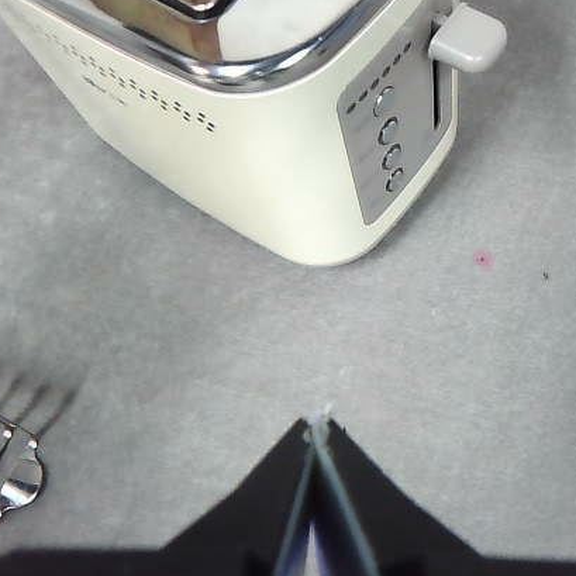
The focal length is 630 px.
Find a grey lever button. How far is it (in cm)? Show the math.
Location: (471, 38)
Edge pixels: (439, 27), (500, 53)
Span in the image = √((500 − 439)² + (53 − 27)²) = 66 px
True span ≈ 2.9 cm
Depth = focal length × true span / span in the image = 630 × 2.9 / 66 = 27.7 cm
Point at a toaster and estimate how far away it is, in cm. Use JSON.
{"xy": [307, 80], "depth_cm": 24.4}
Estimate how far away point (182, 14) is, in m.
0.25
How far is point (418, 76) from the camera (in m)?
0.30
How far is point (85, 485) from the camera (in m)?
0.38
